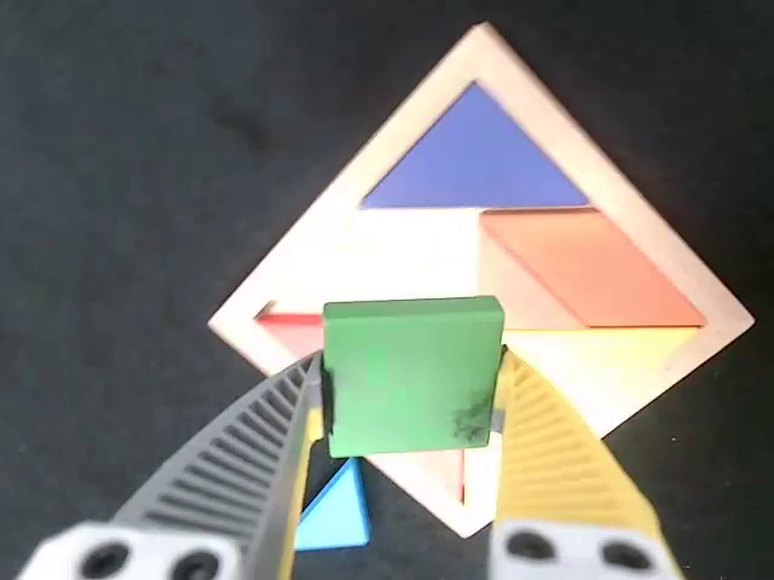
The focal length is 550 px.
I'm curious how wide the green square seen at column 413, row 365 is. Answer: 36 mm
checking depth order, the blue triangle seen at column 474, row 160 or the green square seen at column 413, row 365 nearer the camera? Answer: the green square
